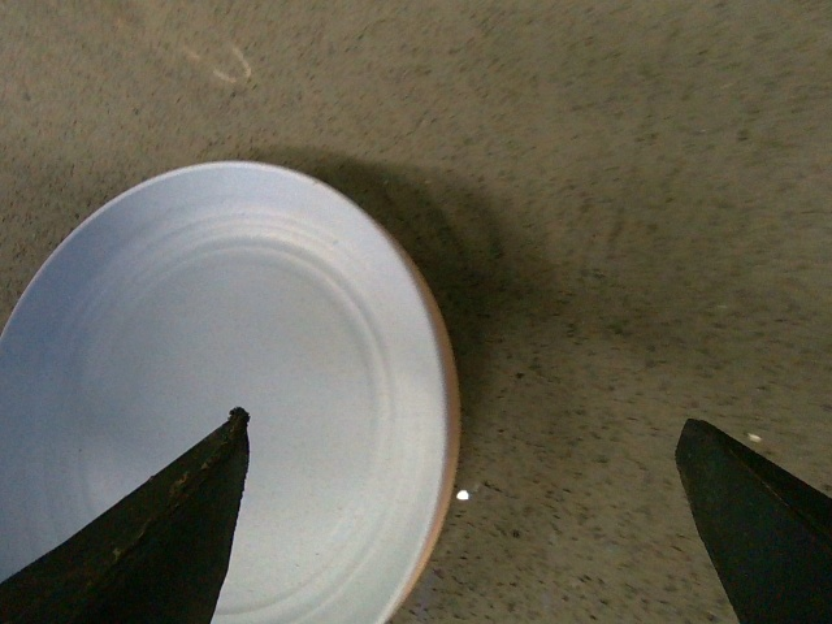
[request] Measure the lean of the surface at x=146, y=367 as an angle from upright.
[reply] 82°
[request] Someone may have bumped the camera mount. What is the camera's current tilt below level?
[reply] 69°
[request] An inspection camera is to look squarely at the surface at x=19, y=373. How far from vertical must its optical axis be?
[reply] 46°
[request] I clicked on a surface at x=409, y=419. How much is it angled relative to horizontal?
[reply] 28°
